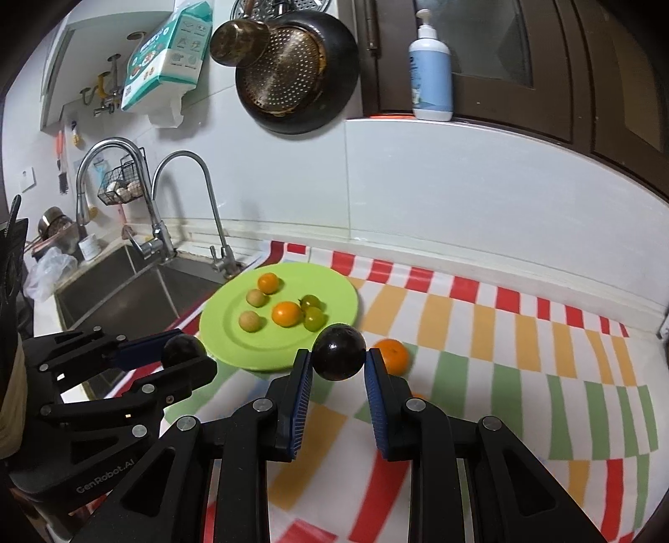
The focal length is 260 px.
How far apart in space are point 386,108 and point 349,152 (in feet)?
0.360

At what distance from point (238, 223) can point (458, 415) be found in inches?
21.34

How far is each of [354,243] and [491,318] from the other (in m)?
0.248

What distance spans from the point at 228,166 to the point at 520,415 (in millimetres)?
626

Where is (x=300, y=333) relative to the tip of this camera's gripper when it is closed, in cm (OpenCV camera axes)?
(-4.7, 2.1, 18.4)

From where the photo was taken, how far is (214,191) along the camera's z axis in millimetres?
514

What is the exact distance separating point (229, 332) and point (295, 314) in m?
0.094

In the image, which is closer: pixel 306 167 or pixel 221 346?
pixel 221 346

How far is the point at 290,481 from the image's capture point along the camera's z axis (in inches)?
6.63

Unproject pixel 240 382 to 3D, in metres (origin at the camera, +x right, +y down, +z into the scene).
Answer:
(-0.108, 0.105, 0.257)

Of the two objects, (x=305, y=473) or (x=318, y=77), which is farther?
(x=318, y=77)

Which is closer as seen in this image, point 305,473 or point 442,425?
point 442,425

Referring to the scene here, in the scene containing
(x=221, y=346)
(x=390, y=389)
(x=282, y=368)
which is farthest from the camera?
(x=221, y=346)

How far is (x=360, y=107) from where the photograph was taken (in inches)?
13.82

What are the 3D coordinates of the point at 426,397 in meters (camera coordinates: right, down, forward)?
(0.088, 0.110, 0.232)

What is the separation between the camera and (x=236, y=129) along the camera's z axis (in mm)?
400

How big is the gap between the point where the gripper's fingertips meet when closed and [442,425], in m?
0.071

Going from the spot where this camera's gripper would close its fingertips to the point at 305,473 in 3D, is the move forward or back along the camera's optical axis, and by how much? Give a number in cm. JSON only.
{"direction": "forward", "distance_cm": 4.7}

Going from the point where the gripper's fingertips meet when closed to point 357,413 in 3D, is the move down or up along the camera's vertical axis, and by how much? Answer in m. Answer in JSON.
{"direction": "down", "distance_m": 0.084}

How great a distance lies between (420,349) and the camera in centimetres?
28.6

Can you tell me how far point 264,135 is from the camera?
389 mm

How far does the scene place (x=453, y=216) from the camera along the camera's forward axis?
34.3 centimetres

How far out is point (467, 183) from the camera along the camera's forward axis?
308mm

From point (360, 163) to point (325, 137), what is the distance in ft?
0.234

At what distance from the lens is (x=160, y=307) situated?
414mm

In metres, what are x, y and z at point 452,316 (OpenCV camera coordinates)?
(0.155, 0.039, 0.326)

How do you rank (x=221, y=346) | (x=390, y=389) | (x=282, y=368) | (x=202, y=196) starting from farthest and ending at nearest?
(x=202, y=196)
(x=221, y=346)
(x=282, y=368)
(x=390, y=389)
